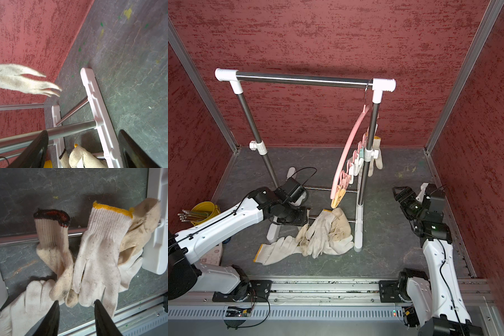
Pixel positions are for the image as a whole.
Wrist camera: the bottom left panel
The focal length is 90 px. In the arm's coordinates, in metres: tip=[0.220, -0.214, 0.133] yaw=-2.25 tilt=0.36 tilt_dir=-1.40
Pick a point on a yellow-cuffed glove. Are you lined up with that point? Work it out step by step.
Yellow-cuffed glove: pixel (100, 249)
Spot straight below the gripper: (68, 278)
Offset right in the picture ≈ 0.059 m
Offset up in the picture ≈ 0.038 m
Picture right, in the arm's axes = (cos(yaw), sin(yaw)) = (cos(-2.25), sin(-2.25)) = (-0.628, -0.778)
Picture up, in the arm's axes = (-sin(yaw), cos(yaw)) = (0.778, -0.628)
Move = offset right × picture right + offset up × picture up = 0.059 × (-0.628, -0.778) + 0.038 × (0.778, -0.628) = (-0.007, -0.070) m
Goal = tip + move = (0.220, -0.214) + (-0.007, -0.070) = (0.213, -0.284) m
Distance to move = √((-0.007)² + (-0.070)²) = 0.070 m
Lined up (within 0.02 m)? 0.070 ≥ 0.02, so no
